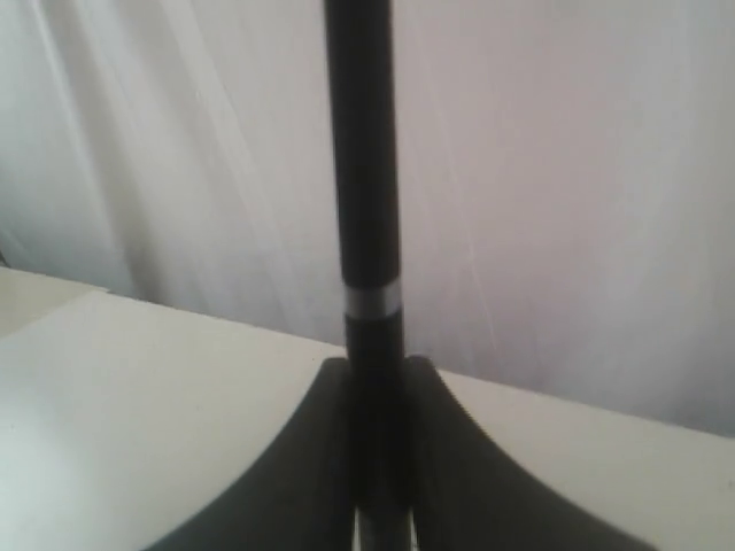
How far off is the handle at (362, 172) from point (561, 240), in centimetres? 44.2 centimetres
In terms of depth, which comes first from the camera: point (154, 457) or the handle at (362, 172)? the handle at (362, 172)
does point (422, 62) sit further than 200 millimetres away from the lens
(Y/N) Y
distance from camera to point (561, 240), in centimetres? 48.7 centimetres
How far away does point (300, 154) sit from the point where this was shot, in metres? 0.617 metres
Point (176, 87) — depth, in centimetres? 68.5 centimetres
